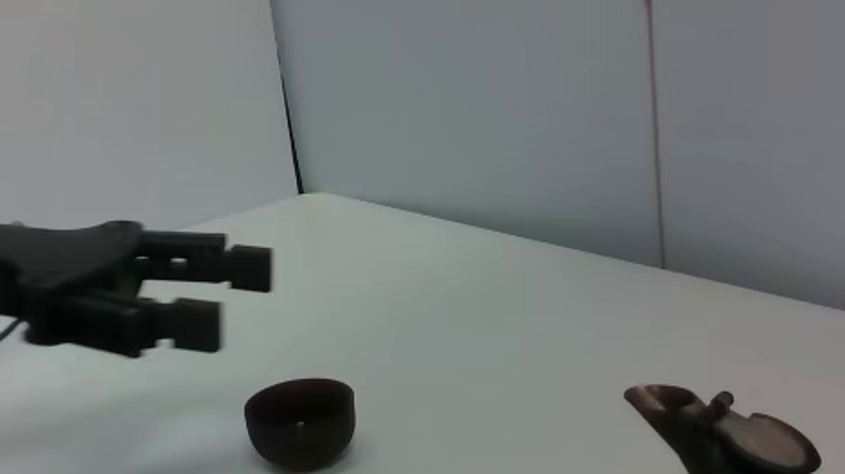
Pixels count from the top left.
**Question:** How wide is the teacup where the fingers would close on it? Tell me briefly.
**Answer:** The teacup measures 4.9 cm across.

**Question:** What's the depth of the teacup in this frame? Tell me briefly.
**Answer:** From where the picture was taken, the teacup is about 50.7 cm away.

